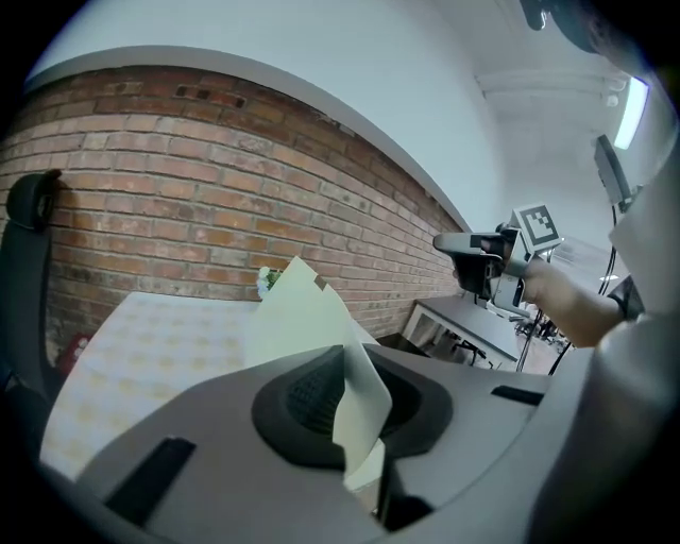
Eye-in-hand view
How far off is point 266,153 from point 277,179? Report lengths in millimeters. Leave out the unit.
86
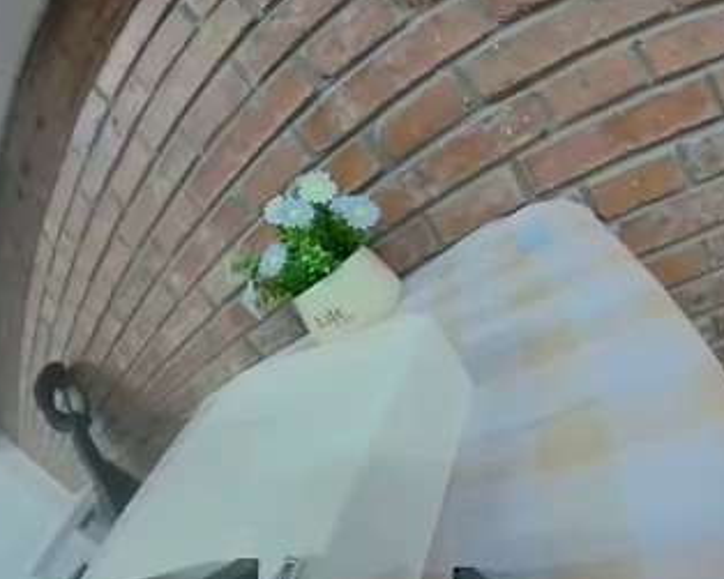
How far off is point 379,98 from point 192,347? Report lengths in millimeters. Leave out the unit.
543
